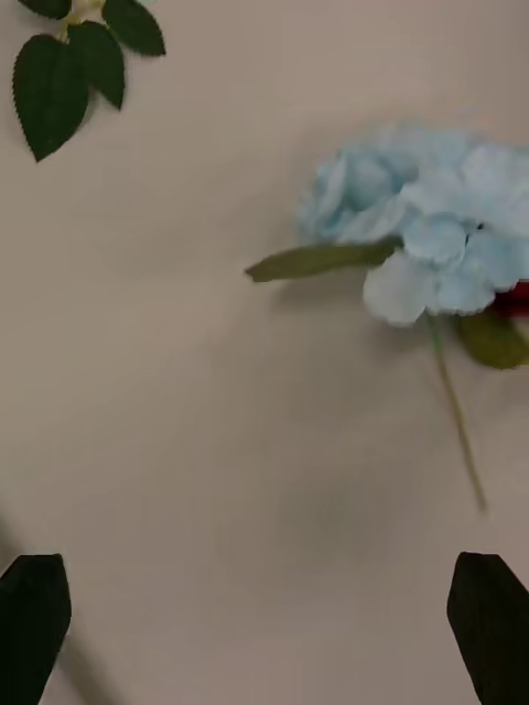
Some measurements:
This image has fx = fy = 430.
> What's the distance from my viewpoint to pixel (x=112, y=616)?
Looks like 0.272 m.
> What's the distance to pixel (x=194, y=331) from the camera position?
0.294 m or so.
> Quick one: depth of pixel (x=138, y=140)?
0.293 m or so.
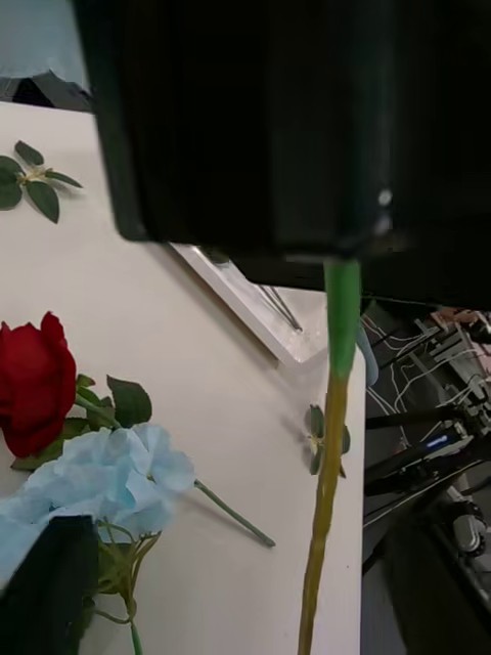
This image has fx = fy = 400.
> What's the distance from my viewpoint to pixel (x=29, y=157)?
Looks like 0.475 m.
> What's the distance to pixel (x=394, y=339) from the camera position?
4.129 m or so.
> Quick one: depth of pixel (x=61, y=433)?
0.276 m or so.
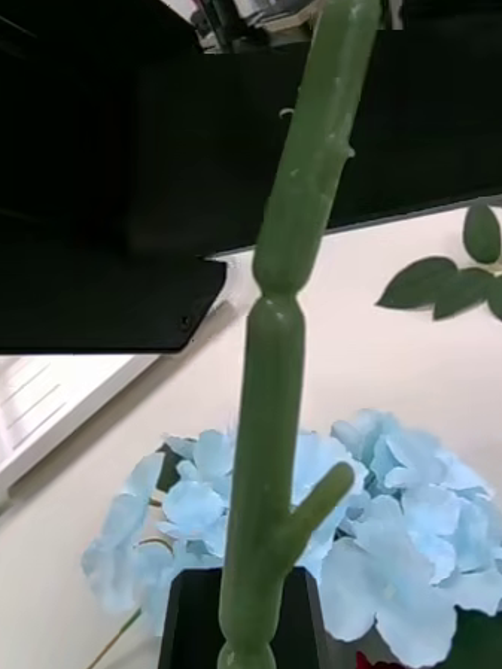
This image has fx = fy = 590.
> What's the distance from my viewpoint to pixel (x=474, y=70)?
Looks like 0.083 m.
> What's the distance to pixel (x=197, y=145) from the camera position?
0.101 m or so.
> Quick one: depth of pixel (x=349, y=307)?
0.540 m or so.
